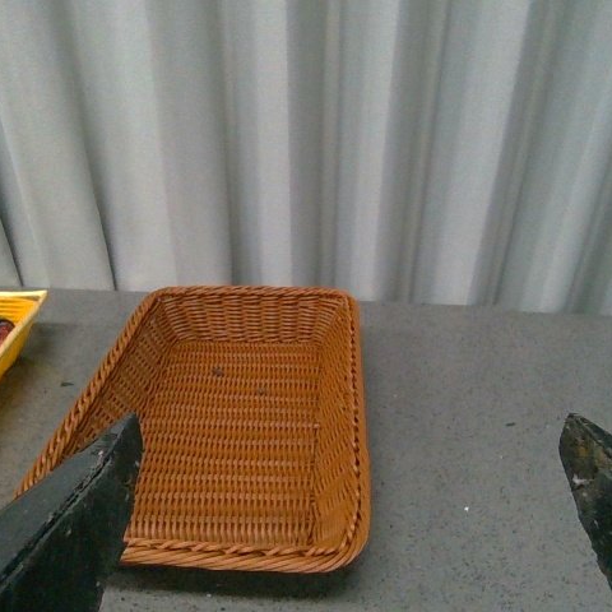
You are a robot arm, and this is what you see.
Q: With respect to the gripper, is the brown basket located at x=240, y=381 located on the left or on the right?
A: From what I can see, left.
Q: Range to the brown basket located at x=240, y=381?
A: It's about 54.0 centimetres away.
